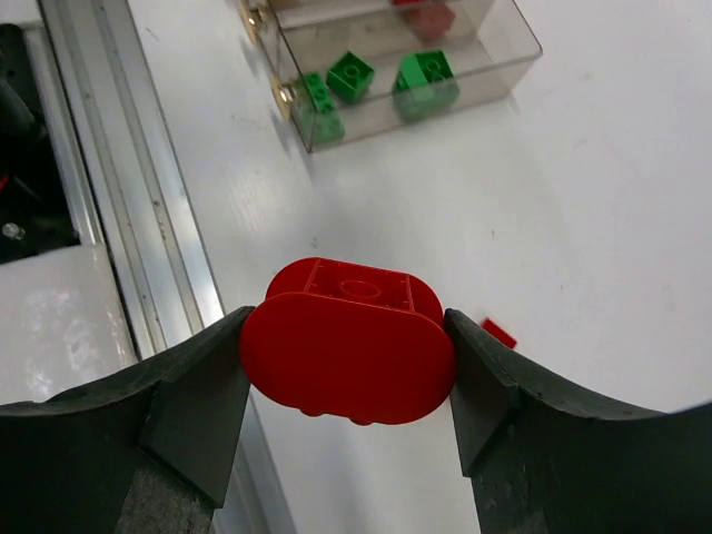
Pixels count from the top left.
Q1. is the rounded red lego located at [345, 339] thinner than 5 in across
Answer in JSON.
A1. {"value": true}

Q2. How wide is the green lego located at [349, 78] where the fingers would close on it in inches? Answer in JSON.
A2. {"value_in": 1.6}

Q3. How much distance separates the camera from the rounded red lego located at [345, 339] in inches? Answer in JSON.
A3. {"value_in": 4.7}

